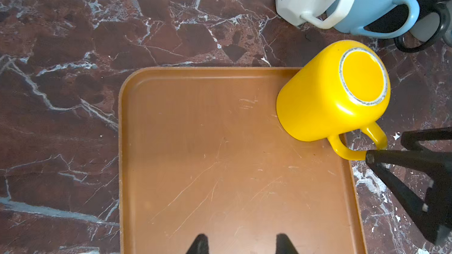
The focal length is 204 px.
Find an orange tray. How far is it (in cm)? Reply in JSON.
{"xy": [205, 138], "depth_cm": 23.6}
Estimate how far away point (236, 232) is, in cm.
22.7
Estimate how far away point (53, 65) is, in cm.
21.5
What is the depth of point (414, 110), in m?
0.33
